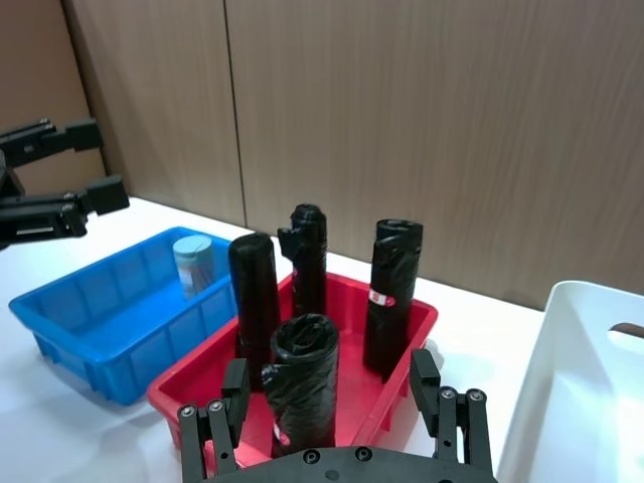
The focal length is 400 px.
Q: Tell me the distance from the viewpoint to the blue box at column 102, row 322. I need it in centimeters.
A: Depth: 50.0 centimeters.
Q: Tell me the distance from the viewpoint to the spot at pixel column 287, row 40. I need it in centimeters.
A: Depth: 56.1 centimeters.
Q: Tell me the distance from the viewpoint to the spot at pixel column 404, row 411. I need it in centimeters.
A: Depth: 38.7 centimeters.
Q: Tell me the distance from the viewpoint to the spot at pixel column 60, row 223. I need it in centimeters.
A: Depth: 20.1 centimeters.
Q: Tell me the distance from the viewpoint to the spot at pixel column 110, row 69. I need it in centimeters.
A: Depth: 75.5 centimeters.
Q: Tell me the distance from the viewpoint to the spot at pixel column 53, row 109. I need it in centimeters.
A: Depth: 76.7 centimeters.
